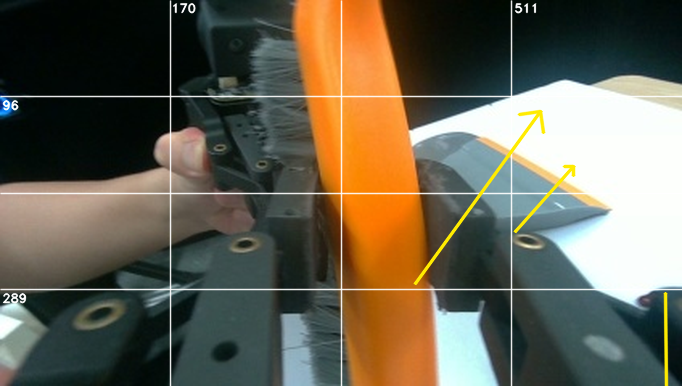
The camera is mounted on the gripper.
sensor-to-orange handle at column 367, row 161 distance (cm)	8
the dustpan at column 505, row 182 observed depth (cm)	35
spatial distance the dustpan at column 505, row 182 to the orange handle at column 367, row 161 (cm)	32
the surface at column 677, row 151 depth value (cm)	33
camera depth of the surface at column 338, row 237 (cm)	9
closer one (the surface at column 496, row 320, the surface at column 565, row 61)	surface at column 496, row 320
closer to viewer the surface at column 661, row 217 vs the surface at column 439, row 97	surface at column 661, row 217
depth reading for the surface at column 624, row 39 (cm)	116
